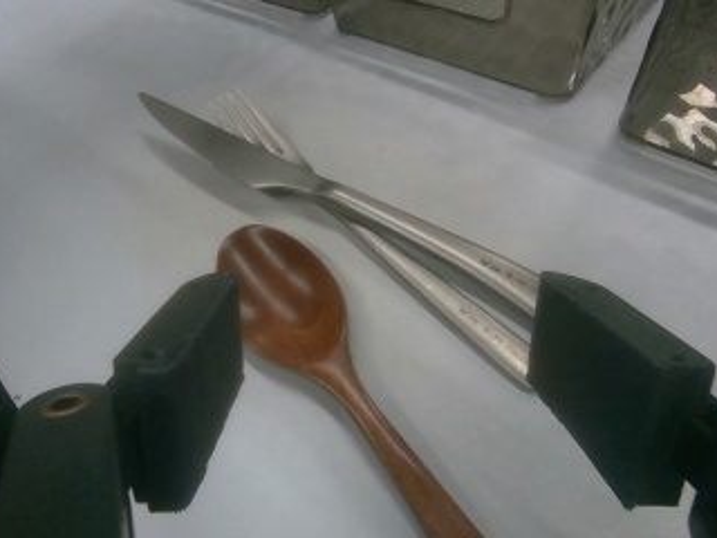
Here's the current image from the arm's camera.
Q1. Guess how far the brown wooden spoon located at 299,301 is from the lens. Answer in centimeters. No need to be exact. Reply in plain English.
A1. The range from the camera to the brown wooden spoon located at 299,301 is 18 cm.

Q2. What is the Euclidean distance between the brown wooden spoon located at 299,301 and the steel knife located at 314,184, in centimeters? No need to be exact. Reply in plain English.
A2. A string stretched from the brown wooden spoon located at 299,301 to the steel knife located at 314,184 would measure 6 cm.

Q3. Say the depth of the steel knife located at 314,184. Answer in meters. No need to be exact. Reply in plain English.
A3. In this image, the depth of the steel knife located at 314,184 is roughly 0.21 m.

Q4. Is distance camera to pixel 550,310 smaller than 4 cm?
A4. no

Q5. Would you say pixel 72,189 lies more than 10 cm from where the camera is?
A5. yes

